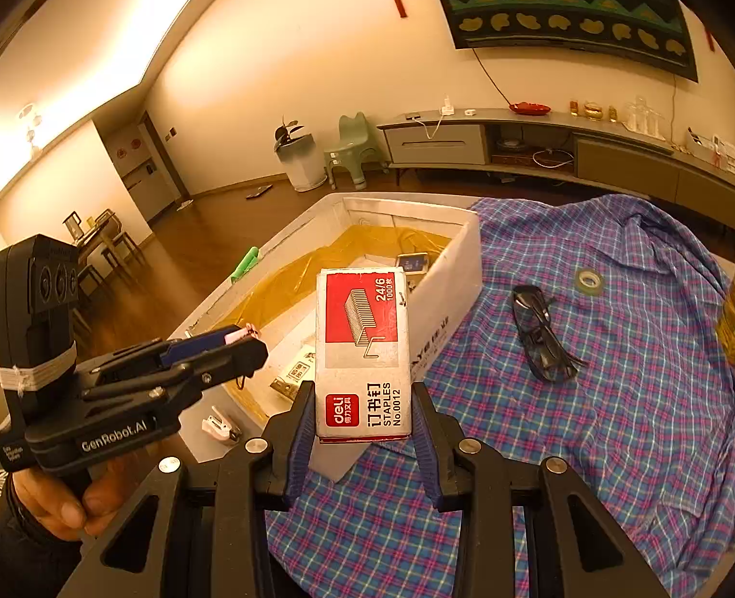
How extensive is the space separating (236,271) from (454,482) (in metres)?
0.539

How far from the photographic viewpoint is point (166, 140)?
358.5 cm

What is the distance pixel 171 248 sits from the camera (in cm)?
272.8

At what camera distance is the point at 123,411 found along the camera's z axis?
0.261 ft

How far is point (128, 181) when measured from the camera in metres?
3.626

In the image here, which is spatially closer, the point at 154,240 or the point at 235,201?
the point at 235,201

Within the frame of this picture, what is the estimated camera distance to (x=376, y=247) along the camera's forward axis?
47.2 cm

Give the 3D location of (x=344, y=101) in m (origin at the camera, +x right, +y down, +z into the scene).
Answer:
(-0.167, -1.494, 1.878)

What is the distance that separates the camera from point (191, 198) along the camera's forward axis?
4.376 meters

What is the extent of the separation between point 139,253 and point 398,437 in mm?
4519

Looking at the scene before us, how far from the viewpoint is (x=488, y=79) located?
127.4 cm

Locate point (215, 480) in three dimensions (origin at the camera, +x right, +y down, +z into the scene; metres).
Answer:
(-0.042, 0.049, 0.062)

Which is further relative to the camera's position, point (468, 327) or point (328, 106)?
point (328, 106)

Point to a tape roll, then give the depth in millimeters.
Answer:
(588, 280), 336 millimeters

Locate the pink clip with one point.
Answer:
[240, 332]

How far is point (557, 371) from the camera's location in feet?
0.815

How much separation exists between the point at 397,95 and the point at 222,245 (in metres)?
1.723

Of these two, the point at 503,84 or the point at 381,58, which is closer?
the point at 503,84

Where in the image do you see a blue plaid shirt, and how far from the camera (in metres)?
(604, 396), 0.225 metres

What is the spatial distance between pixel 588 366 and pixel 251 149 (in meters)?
3.452
